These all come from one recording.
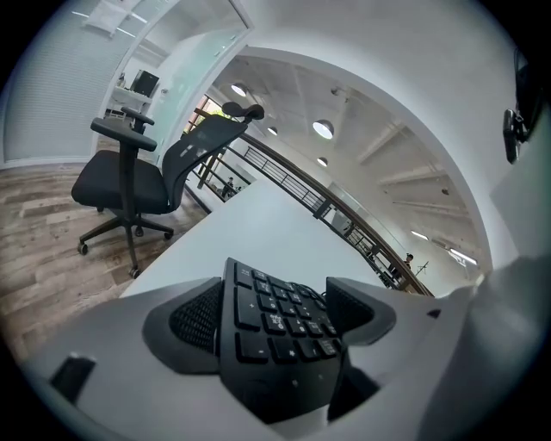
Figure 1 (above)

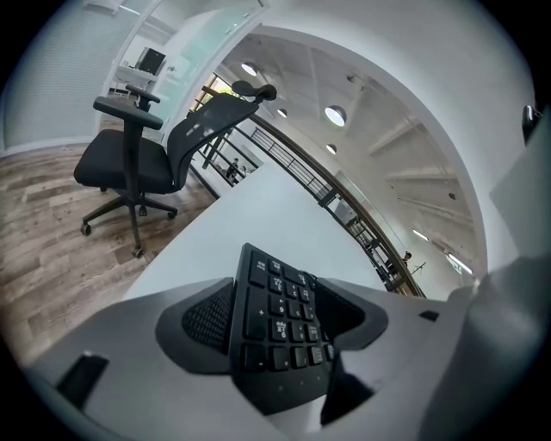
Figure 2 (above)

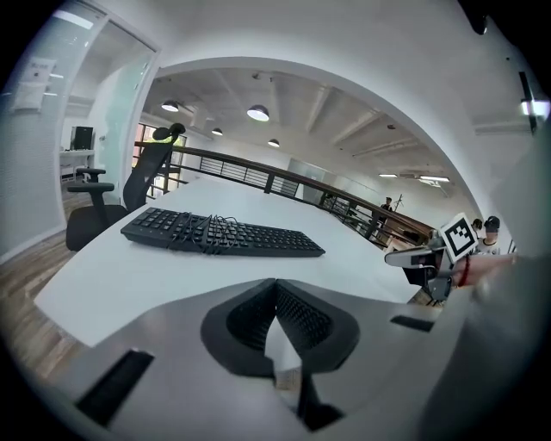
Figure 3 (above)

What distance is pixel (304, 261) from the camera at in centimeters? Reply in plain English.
The depth is 29.3 cm.

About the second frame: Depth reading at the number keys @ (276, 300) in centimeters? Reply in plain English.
9.5 cm from the camera.

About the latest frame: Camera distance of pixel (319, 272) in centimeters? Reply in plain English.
Close to 26.6 cm.

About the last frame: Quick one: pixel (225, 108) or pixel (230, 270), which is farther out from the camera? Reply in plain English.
Pixel (225, 108) is the more distant one.

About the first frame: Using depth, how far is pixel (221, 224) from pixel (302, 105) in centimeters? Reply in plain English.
Around 517.6 cm.

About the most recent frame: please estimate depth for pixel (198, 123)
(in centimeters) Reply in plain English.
About 367.2 cm.

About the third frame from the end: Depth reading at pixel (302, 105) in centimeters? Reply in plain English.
It's about 354.2 cm away.

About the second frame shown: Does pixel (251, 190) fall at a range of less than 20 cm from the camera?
no

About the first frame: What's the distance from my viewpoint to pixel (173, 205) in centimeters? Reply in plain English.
58.5 cm.

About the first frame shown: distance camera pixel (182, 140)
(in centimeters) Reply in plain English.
Estimated at 68.4 cm.

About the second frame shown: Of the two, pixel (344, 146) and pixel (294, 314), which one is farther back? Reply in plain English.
Pixel (344, 146) is further.

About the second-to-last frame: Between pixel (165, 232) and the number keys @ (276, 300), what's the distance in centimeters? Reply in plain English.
I'd say 96.2 cm.

